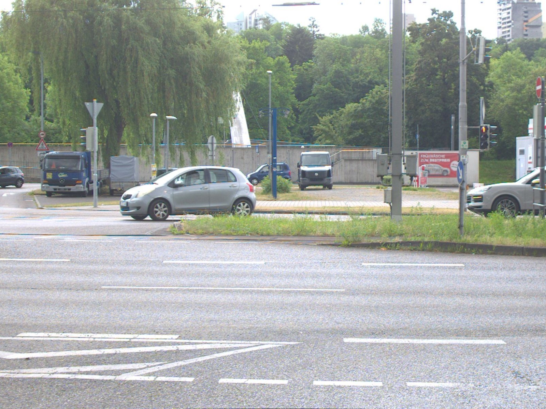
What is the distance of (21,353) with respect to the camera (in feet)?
32.9

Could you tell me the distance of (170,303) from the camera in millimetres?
13403

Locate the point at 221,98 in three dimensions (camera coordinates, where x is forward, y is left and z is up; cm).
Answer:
(7013, 311, 632)

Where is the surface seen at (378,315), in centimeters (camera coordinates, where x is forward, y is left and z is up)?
(1254, -113, -118)

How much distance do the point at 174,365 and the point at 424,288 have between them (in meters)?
6.34

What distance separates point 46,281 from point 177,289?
1988 millimetres

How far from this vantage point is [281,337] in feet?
36.2

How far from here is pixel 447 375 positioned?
917 cm

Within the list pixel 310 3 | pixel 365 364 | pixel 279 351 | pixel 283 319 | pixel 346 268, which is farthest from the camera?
pixel 310 3

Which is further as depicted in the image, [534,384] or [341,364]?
[341,364]

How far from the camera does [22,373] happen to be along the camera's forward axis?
8.93 meters

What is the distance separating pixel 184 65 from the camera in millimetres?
69917

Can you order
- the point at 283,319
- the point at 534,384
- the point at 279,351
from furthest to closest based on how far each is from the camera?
the point at 283,319, the point at 279,351, the point at 534,384

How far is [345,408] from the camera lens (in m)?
7.84

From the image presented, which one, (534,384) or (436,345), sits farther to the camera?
(436,345)

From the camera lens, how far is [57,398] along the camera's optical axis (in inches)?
313

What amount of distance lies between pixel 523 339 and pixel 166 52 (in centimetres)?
5936

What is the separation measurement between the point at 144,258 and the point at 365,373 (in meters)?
10.1

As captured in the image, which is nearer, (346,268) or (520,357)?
(520,357)

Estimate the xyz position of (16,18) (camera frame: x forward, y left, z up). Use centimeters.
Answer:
(6839, 1502, 1086)

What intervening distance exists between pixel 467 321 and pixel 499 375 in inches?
123

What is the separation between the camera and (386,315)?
497 inches

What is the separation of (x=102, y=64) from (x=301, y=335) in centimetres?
6317
